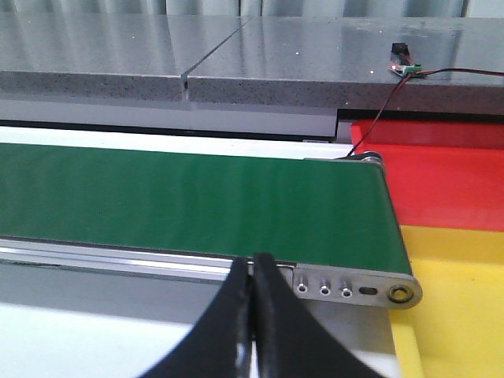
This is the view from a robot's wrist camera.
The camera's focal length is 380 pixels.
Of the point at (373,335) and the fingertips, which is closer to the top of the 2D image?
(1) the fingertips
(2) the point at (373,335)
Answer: 1
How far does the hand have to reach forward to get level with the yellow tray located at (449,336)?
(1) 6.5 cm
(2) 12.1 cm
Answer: 2
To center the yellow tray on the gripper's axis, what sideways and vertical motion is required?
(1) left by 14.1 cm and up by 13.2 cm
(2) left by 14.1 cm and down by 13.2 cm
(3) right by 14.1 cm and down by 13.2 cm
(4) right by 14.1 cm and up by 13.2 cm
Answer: 3
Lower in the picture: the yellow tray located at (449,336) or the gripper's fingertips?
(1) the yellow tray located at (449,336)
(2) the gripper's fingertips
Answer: 1
